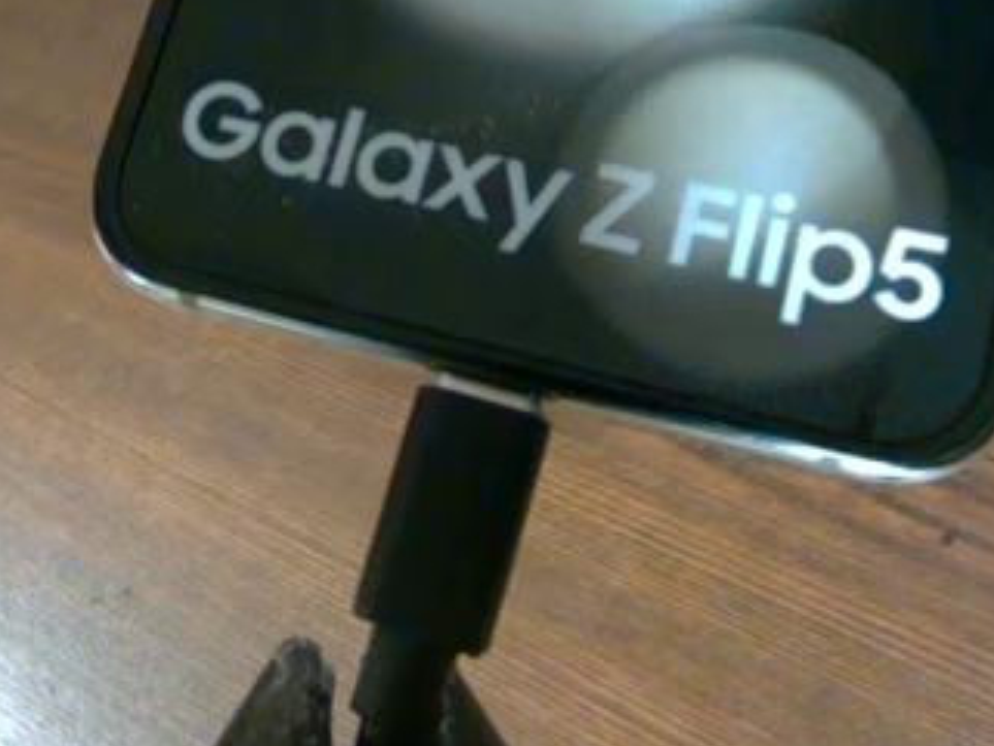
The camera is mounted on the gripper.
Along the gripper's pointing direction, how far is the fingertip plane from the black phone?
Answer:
0.7 centimetres
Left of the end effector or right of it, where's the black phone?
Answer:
Right
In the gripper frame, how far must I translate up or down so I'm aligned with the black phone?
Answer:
Up: 5.3 centimetres
